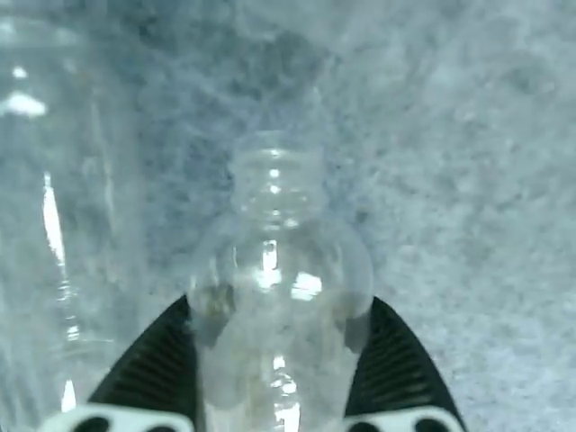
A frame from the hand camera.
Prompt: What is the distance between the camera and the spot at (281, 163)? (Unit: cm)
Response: 9.9 centimetres

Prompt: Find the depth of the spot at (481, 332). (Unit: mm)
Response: 124 millimetres

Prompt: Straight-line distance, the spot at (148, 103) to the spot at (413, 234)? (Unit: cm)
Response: 7.6 centimetres

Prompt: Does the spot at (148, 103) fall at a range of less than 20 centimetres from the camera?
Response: yes

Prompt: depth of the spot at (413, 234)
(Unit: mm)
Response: 110 millimetres

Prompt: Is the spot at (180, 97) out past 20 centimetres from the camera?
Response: no

